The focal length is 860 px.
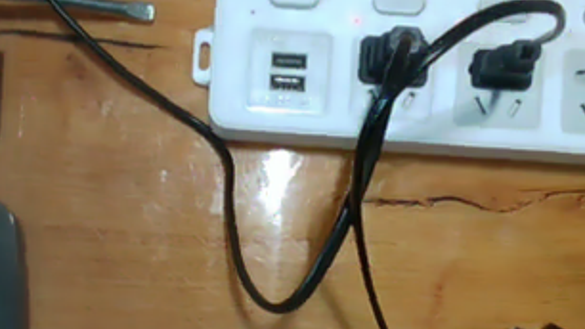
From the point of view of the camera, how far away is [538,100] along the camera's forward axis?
1.157 feet

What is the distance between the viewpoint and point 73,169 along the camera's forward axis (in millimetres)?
370

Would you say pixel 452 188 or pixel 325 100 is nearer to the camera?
pixel 325 100

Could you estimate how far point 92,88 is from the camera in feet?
1.228

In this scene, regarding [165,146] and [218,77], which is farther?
[165,146]

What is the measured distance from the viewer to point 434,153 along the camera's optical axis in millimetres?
377

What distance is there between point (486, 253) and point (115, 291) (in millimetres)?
160

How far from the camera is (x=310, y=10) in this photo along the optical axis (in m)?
0.351

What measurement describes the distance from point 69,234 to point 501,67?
0.622ft

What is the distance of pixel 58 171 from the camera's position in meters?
0.369

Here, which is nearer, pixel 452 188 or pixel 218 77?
pixel 218 77

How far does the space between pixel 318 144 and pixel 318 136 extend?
1.4 cm

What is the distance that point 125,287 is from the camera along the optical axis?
14.35 inches

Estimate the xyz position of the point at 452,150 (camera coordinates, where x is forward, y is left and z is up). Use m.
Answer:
(0.362, -0.066, 0.006)

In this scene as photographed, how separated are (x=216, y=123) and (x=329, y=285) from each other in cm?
8.6

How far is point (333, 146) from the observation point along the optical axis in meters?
0.370

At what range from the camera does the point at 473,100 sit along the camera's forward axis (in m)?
0.352

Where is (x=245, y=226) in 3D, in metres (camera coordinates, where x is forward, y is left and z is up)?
(0.370, 0.020, -0.027)

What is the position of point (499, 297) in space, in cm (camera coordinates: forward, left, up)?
(37.3, -8.9, -5.7)

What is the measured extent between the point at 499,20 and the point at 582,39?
0.033 m

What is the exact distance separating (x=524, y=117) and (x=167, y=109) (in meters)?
0.148
